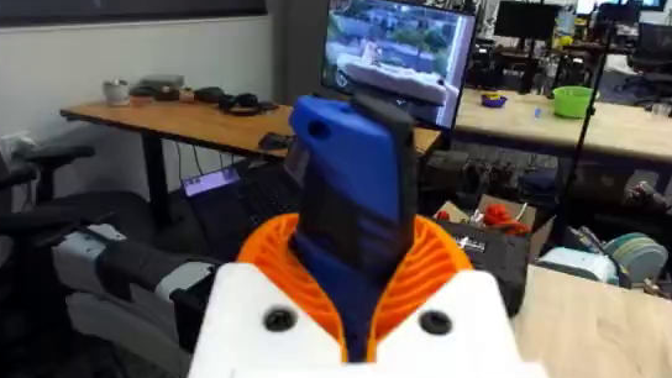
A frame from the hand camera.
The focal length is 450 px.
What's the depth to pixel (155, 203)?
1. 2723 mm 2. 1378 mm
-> 1
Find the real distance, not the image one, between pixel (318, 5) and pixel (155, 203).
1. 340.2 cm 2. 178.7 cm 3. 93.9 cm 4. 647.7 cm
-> 2
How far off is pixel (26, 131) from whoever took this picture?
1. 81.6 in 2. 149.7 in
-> 1
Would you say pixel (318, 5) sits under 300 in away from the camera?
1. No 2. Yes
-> 2
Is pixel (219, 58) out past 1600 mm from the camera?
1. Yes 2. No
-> 1
